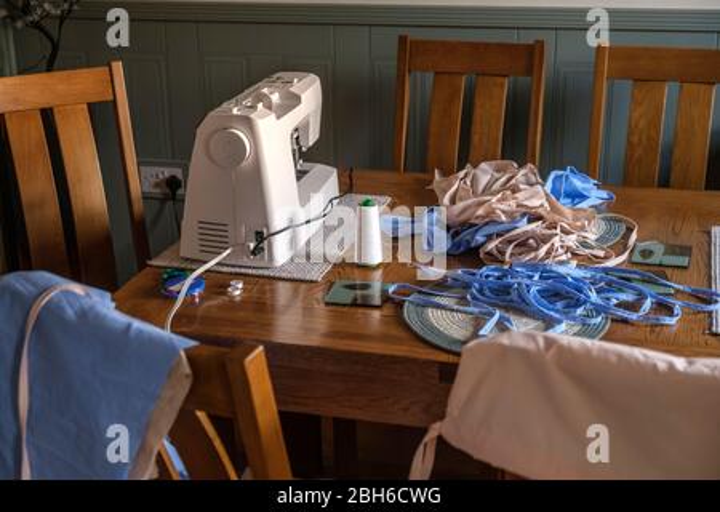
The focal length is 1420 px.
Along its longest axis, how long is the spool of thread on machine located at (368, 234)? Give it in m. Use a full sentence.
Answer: In the real world, the longest dimension of the spool of thread on machine located at (368, 234) is about 0.11m.
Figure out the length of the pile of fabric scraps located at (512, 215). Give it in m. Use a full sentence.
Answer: The span of the pile of fabric scraps located at (512, 215) along its longest direction is 0.42m.
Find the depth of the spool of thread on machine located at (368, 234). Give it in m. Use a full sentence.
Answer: Relative to the camera, the spool of thread on machine located at (368, 234) sits at a depth of 2.32m.
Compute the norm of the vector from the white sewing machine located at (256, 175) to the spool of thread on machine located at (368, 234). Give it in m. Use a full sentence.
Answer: The white sewing machine located at (256, 175) and the spool of thread on machine located at (368, 234) sit about 0.21m from each other.
